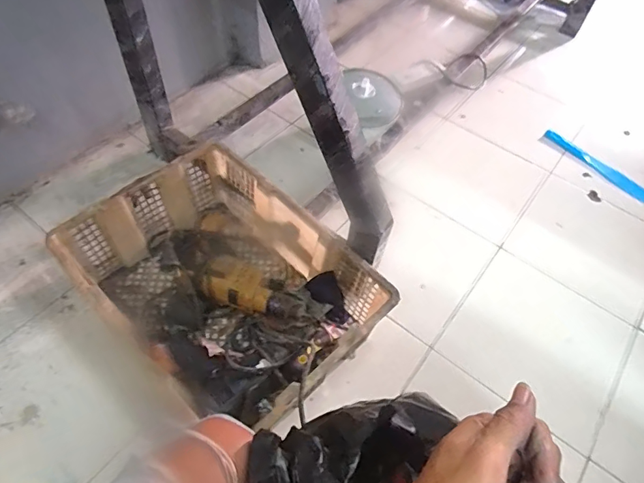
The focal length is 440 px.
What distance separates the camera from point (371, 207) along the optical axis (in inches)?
26.96

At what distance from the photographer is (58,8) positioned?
0.652m

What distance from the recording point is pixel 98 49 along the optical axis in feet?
2.630

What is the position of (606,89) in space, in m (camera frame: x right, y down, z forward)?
(0.914, -0.489, 1.427)

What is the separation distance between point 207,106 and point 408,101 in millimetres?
508

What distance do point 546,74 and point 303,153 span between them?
0.870m

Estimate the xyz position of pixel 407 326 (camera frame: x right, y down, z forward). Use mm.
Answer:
(160, 160, 835)

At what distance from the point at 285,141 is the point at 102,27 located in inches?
18.48

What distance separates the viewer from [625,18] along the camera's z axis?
1.639 m

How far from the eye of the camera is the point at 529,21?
1.419 metres

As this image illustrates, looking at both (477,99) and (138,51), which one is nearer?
(138,51)

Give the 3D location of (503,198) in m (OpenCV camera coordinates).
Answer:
(0.426, -0.100, 1.045)

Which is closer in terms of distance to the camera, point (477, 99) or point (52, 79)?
point (52, 79)

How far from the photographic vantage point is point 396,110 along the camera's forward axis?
1029 millimetres

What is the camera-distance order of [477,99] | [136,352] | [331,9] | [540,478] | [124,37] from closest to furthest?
[540,478], [136,352], [124,37], [477,99], [331,9]

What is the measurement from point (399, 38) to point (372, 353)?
112.0 cm

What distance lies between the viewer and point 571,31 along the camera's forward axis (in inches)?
55.17

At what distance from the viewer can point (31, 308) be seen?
0.813 meters

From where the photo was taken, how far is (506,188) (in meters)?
1.063

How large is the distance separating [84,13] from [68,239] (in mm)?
360

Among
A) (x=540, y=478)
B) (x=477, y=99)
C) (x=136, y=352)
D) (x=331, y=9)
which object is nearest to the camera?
(x=540, y=478)

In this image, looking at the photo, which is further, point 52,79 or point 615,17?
point 615,17

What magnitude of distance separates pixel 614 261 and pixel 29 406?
1152 mm
